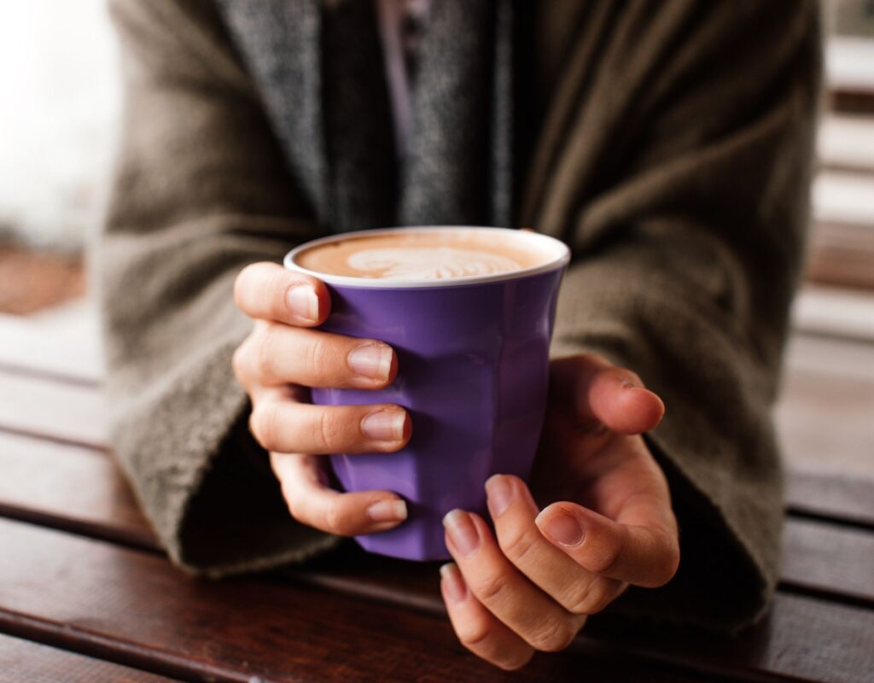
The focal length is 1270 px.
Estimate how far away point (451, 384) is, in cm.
37.7
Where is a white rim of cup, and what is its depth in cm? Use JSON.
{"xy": [432, 283], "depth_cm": 35.6}
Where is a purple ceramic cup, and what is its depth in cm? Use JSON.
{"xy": [447, 383], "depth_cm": 37.6}
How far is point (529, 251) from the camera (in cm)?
41.7
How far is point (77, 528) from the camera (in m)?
0.488
